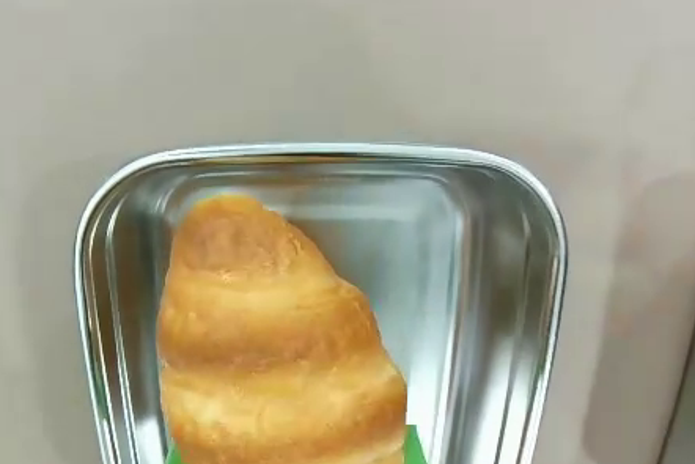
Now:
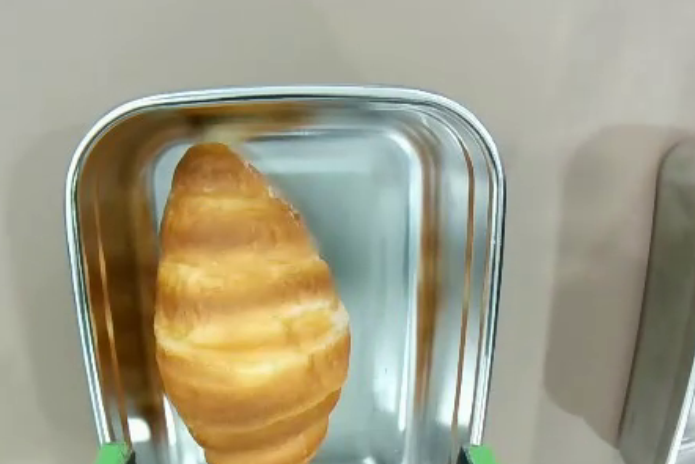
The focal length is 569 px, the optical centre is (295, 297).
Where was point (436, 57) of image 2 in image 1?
[488, 94]
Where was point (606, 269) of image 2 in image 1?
[653, 324]
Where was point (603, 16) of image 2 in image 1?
[666, 51]
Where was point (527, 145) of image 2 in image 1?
[581, 192]
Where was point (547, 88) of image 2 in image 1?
[606, 131]
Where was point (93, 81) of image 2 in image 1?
[108, 111]
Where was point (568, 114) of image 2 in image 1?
[626, 159]
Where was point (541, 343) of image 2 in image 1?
[581, 399]
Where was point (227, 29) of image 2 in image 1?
[257, 56]
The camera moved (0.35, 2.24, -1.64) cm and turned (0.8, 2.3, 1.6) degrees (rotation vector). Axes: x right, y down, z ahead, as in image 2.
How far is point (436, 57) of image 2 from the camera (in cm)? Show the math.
Same point in image 1: (488, 94)
Lens distortion: too large to triangulate
Depth ≈ 19.8 cm
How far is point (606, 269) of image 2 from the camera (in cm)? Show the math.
Same point in image 1: (653, 324)
Lens distortion: too large to triangulate
Depth ≈ 22.8 cm
